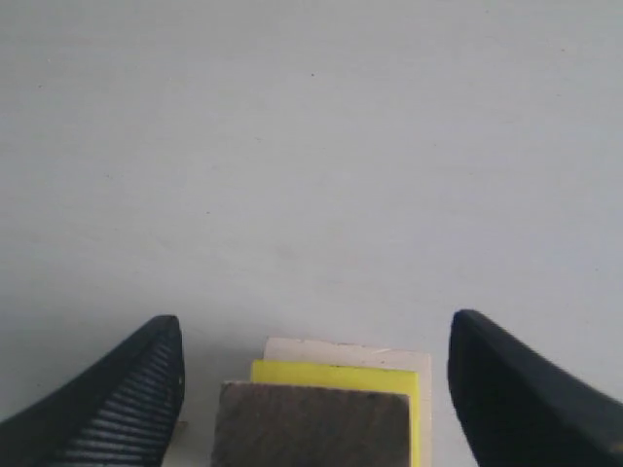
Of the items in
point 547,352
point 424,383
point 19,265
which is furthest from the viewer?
point 19,265

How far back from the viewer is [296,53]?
399 millimetres

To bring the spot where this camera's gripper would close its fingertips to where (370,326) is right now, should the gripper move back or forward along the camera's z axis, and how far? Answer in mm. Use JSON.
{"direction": "forward", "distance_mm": 191}

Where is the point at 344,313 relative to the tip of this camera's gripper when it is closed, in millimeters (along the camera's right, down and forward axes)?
(21, 32, 197)

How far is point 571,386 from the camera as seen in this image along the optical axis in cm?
8.2

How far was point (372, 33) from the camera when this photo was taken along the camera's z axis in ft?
1.298

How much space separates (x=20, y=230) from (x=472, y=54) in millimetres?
376

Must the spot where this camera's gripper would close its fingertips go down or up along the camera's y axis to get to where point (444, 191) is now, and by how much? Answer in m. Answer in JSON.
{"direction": "up", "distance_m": 0.050}

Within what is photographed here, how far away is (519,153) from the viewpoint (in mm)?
340

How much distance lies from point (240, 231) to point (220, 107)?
110 millimetres

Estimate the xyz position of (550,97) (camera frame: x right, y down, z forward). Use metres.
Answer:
(0.175, -0.085, 0.352)

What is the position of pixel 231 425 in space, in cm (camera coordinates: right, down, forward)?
(-2.0, 5.3, 12.2)

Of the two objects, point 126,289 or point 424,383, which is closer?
point 424,383

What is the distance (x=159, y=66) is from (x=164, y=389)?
0.365m

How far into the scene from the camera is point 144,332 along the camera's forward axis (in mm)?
105

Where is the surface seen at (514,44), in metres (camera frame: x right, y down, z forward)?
(0.158, -0.131, 0.373)

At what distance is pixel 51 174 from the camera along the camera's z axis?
15.41 inches

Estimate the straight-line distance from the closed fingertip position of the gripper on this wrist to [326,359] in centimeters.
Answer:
11.6

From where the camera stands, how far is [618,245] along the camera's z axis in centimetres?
30.7

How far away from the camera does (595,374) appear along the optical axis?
0.283 metres

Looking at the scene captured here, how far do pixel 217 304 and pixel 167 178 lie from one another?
0.360 feet

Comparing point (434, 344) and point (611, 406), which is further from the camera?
point (434, 344)

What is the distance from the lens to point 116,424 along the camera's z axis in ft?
0.273

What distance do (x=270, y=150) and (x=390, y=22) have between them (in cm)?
14.8

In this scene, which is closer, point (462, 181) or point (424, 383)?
point (424, 383)

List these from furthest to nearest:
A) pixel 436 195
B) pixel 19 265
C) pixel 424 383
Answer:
pixel 19 265, pixel 436 195, pixel 424 383

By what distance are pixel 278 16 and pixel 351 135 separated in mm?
136
